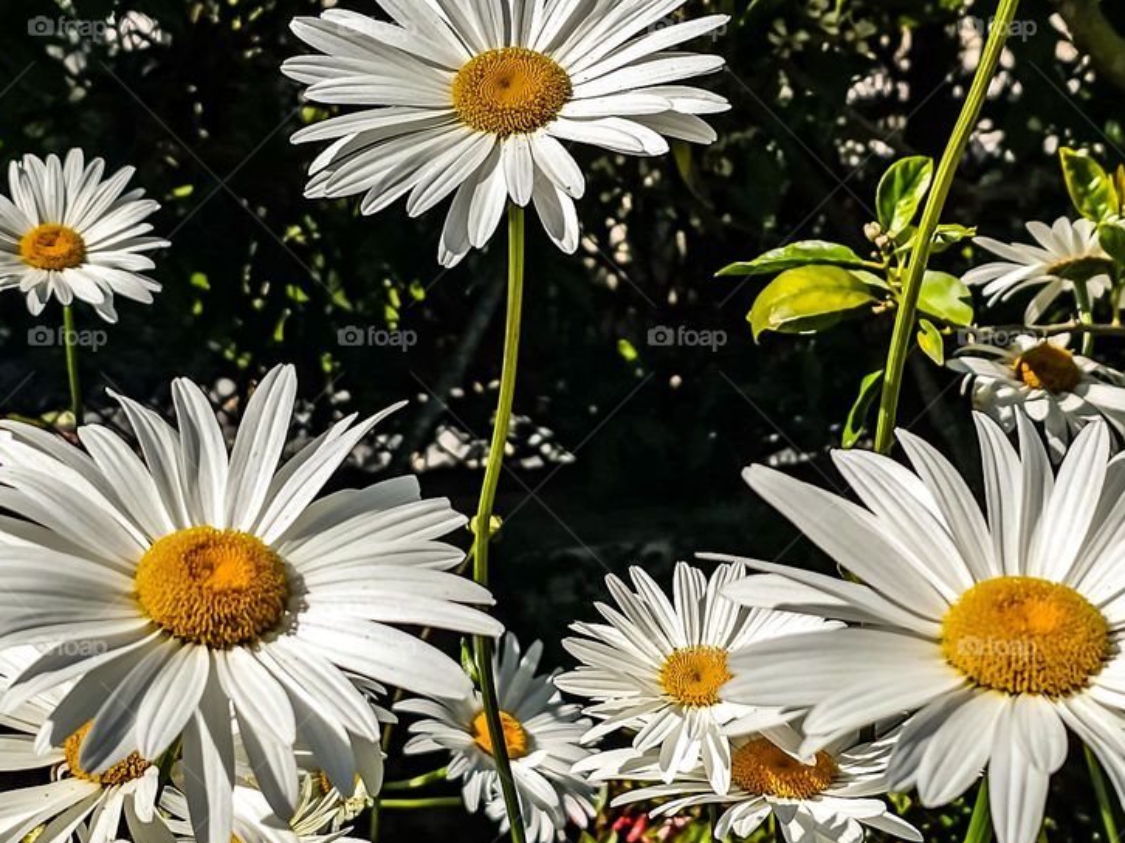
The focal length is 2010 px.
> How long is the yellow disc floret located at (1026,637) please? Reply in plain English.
It measures roughly 0.8 inches.
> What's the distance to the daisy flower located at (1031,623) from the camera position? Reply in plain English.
Depth: 9.9 inches.
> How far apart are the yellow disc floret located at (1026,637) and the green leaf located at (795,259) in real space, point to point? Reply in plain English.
I'd say 5.1 inches.
